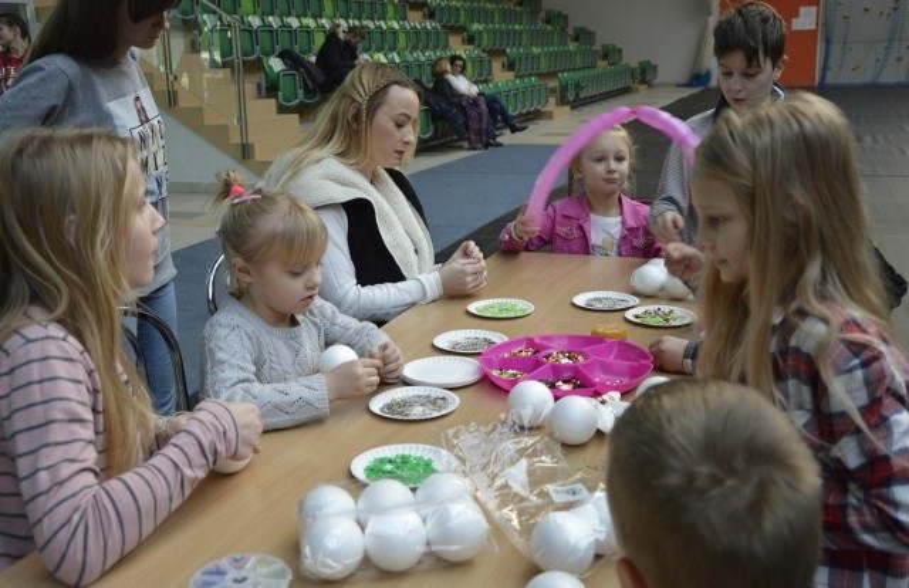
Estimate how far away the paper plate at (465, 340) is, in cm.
216.0
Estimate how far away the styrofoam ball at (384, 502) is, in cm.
122.7
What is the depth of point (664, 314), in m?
2.322
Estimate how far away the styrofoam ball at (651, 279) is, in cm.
255.1
